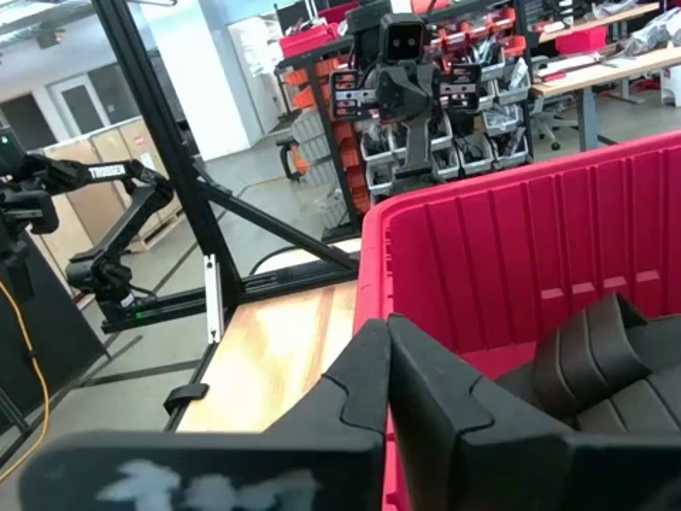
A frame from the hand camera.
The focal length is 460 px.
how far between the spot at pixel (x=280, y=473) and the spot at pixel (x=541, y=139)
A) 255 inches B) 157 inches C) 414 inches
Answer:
B) 157 inches
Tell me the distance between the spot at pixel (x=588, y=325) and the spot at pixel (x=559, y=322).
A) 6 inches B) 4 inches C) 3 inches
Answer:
A) 6 inches
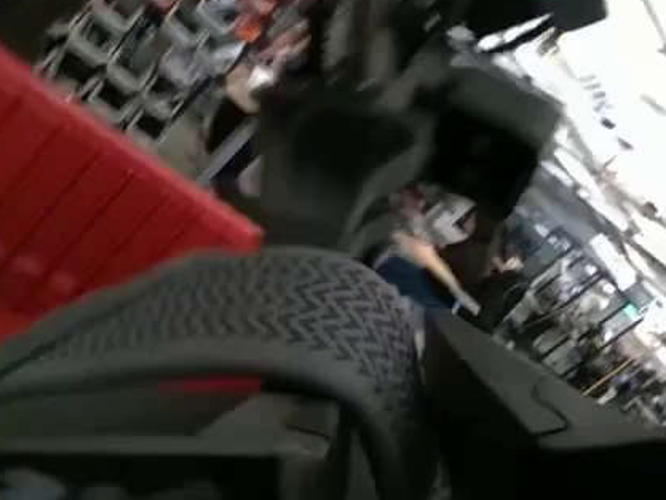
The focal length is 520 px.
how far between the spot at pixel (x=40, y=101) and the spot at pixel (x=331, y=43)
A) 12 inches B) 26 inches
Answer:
A) 12 inches
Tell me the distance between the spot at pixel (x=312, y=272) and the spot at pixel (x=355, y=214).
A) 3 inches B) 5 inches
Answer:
A) 3 inches
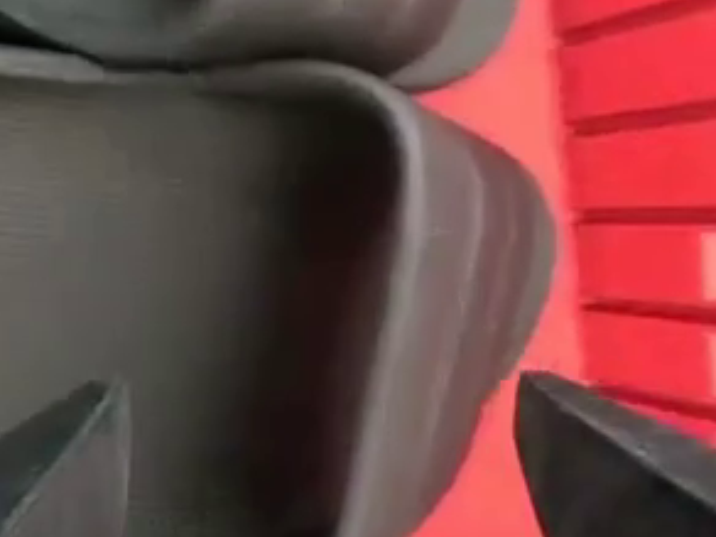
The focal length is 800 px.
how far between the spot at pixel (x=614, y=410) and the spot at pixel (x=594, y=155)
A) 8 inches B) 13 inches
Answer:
A) 8 inches
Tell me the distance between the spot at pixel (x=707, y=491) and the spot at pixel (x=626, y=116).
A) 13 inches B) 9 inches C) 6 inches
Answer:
B) 9 inches
